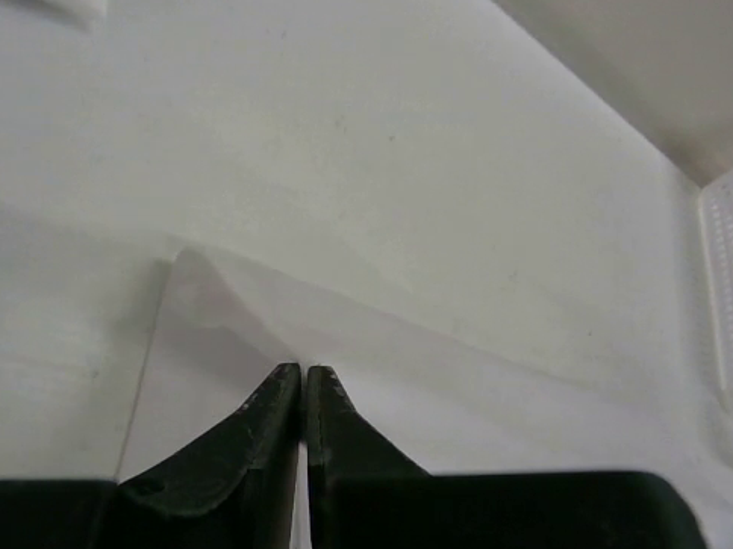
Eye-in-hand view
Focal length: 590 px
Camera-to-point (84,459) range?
about 218 mm
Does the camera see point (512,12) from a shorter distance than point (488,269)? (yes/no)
no
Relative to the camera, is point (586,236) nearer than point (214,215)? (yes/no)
no
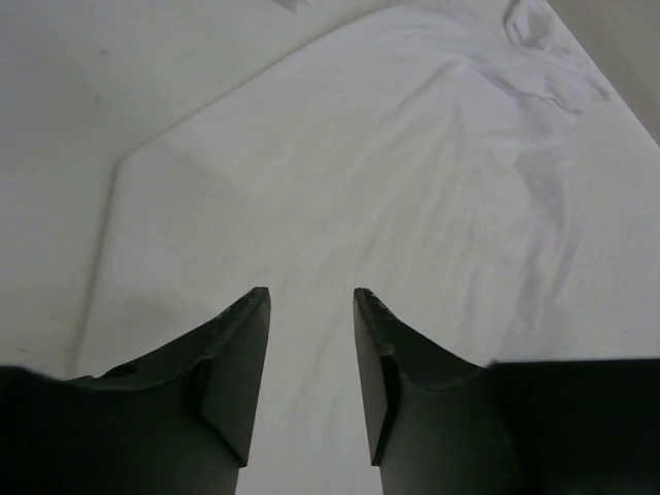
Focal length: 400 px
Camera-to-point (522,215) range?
about 381 mm
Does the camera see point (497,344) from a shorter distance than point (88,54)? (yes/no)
no
